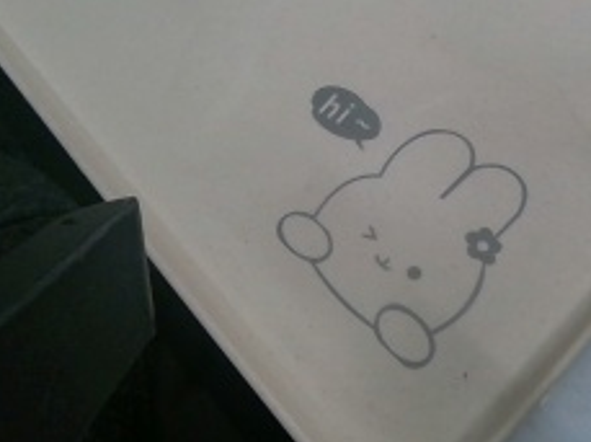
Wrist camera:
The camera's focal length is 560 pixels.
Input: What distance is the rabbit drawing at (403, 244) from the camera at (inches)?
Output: 7.2 inches.
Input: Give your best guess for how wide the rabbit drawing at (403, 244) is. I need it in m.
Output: 0.068 metres.
